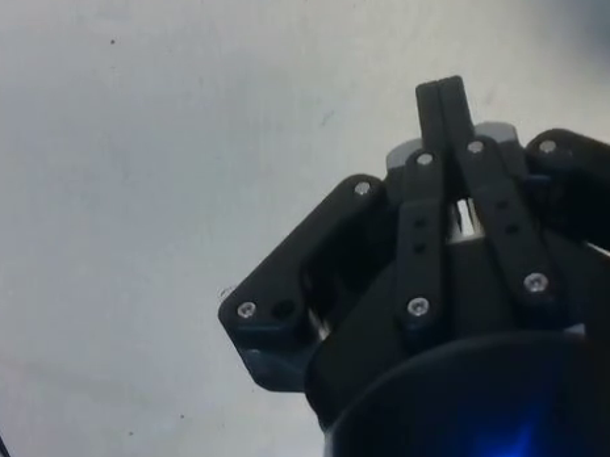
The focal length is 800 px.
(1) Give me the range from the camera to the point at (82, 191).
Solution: 56.4 centimetres
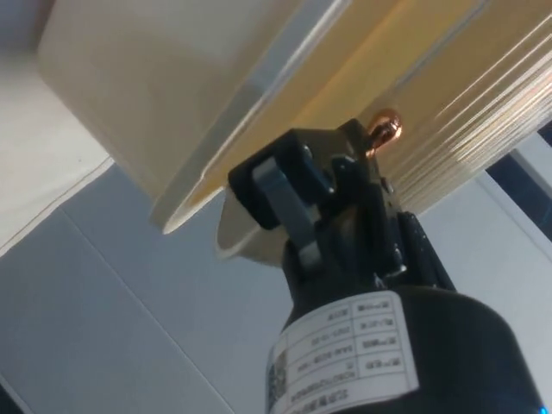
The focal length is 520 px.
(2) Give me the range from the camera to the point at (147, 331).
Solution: 150.3 centimetres
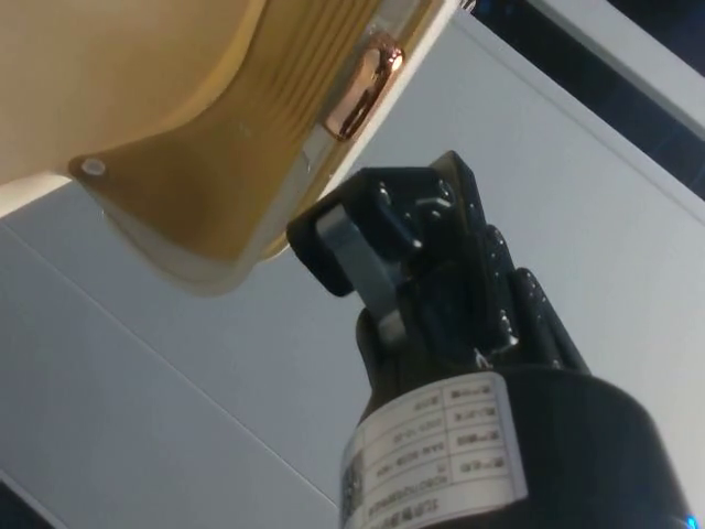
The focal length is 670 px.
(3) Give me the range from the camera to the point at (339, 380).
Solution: 145.4 centimetres
